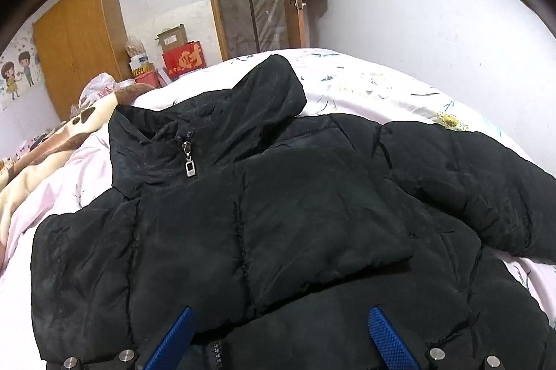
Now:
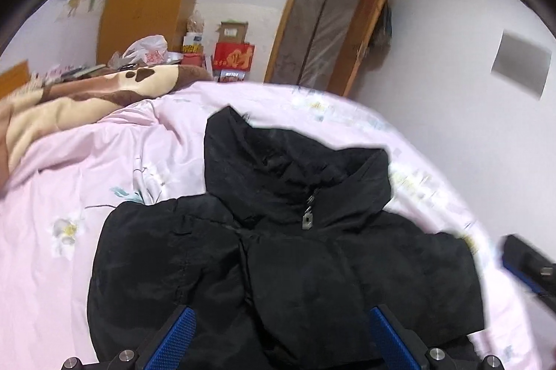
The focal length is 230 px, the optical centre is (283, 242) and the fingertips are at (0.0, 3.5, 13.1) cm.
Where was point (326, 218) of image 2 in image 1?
[211, 155]
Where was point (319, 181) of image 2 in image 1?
[204, 124]
